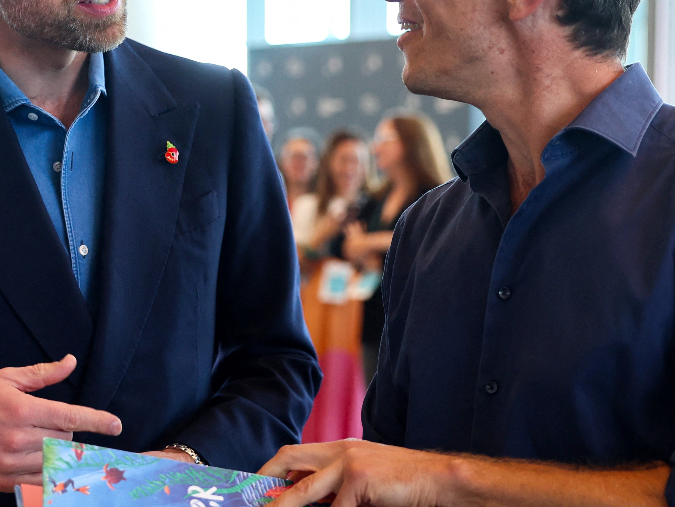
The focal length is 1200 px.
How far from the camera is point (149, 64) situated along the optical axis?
167 cm

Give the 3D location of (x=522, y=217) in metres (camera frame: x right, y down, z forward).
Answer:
(0.20, -0.04, 1.30)

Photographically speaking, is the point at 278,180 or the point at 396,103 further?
the point at 396,103

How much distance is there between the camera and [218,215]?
159 cm

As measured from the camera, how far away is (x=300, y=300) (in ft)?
5.48

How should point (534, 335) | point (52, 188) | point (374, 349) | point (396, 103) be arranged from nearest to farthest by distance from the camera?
point (534, 335), point (52, 188), point (374, 349), point (396, 103)

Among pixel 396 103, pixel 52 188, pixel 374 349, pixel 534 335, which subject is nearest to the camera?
pixel 534 335

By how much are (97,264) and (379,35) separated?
770 cm

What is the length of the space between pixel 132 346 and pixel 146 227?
0.50ft

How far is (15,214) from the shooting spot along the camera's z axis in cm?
147

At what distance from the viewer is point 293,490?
1.17 m

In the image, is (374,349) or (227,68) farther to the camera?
(374,349)

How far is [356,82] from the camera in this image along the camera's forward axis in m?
8.72

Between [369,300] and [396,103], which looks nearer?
[369,300]

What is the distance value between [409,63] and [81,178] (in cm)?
46

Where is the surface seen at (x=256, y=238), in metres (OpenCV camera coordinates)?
(-0.11, -0.02, 1.63)

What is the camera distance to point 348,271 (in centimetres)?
564

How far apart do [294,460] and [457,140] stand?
6.78 m

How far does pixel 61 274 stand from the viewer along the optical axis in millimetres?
1458

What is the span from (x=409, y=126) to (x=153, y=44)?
4.03 m

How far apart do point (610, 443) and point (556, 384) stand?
80 millimetres

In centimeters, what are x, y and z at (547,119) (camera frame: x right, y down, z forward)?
(24, -15, 136)

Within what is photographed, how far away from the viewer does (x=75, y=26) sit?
1.49 metres
